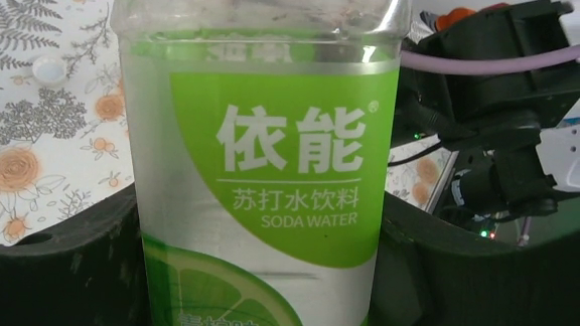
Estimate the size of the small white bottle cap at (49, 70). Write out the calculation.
True size ≈ 3.1 cm
Opposite edges: (49, 56), (49, 86)
Apparent size = 86 − 56 = 30 px
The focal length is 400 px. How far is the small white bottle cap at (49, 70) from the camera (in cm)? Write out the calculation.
Distance = focal length × true size / apparent size = 400 × 3.1 / 30 = 41.3 cm
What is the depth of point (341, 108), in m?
0.07
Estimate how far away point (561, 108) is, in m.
0.23
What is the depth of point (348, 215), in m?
0.08
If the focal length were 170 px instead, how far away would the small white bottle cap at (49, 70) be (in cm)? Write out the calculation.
Distance = focal length × true size / apparent size = 170 × 3.1 / 30 = 17.6 cm
